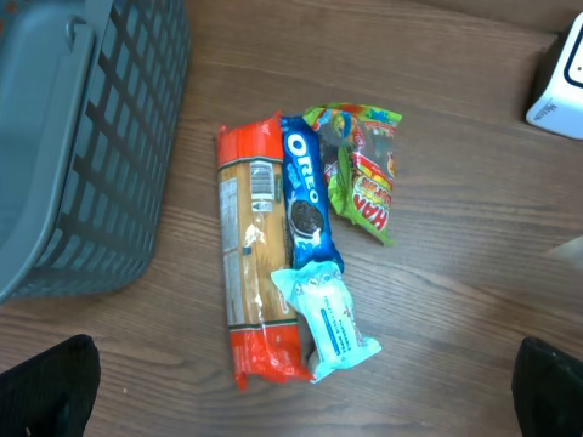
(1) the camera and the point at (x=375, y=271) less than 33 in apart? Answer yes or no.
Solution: yes
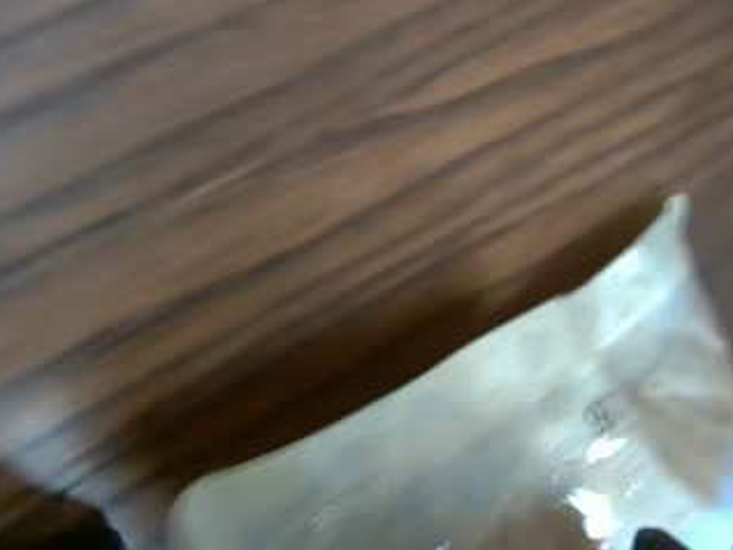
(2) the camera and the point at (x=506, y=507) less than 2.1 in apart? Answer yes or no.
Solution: no
